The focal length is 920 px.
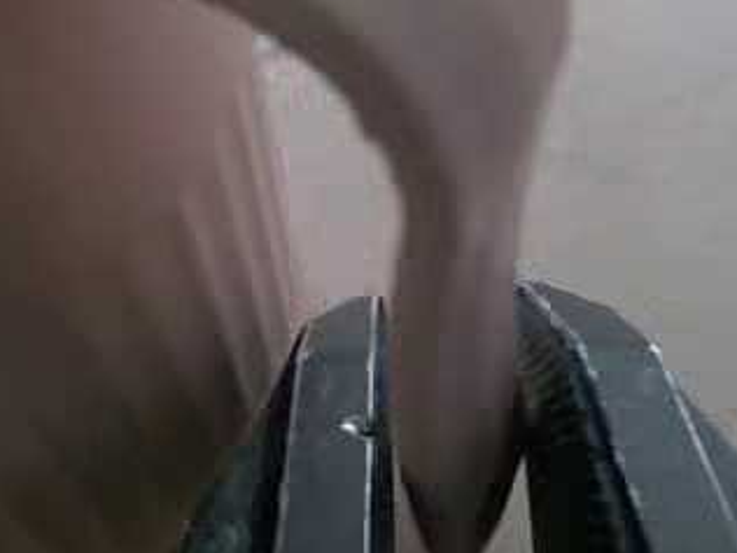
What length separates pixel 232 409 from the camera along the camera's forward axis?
9.3cm

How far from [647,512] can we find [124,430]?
0.04 metres

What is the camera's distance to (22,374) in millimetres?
71

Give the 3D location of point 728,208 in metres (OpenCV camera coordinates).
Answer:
(0.052, -0.010, 0.134)

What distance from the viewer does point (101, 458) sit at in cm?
8.0

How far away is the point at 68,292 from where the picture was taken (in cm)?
6.9

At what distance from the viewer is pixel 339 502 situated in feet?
0.21

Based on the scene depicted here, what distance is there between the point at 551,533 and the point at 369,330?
0.02 meters

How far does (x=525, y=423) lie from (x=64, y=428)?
0.04 metres

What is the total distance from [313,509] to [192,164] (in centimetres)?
3.0

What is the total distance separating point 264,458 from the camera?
0.07 metres

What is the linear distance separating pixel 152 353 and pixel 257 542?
22 millimetres

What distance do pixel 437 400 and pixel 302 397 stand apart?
0.01 meters

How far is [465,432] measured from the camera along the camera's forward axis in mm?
77

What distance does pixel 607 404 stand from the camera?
6.9 centimetres

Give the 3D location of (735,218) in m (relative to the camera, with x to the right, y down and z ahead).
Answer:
(0.053, -0.009, 0.133)

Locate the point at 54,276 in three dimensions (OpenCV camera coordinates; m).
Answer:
(-0.023, 0.000, 0.067)

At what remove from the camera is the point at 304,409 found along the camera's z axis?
0.07 meters
